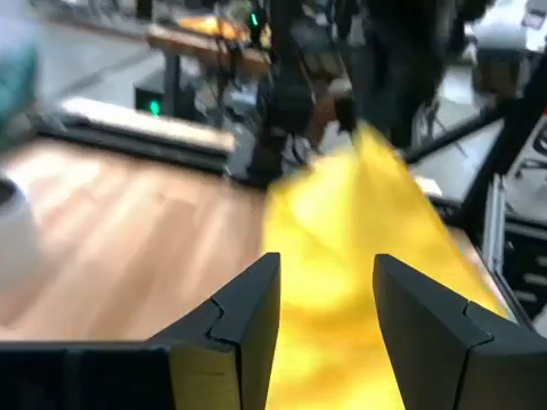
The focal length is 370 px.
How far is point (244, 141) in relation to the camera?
0.672 m

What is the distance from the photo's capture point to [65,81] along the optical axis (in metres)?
3.076

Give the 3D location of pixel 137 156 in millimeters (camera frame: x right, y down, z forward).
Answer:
(-222, -79, 621)

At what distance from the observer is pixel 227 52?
1530mm

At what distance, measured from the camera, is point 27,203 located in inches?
14.67

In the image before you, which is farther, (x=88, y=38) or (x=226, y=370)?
(x=88, y=38)

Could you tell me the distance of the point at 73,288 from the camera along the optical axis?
0.375m

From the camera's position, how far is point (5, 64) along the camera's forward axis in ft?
1.125

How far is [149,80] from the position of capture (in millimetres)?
2064

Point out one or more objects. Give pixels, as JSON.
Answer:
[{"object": "lifted yellow cloth", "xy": [360, 251]}]

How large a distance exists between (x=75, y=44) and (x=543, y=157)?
4821 millimetres

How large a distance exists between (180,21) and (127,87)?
1.835 metres

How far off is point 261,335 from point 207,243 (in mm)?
404

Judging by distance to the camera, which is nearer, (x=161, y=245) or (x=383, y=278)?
(x=383, y=278)

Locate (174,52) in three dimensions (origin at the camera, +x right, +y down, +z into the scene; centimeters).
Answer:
(-40.1, -62.4, 154.5)

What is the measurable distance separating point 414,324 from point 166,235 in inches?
16.86

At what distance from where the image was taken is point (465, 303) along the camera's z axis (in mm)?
70

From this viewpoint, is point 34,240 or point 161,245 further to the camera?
point 161,245
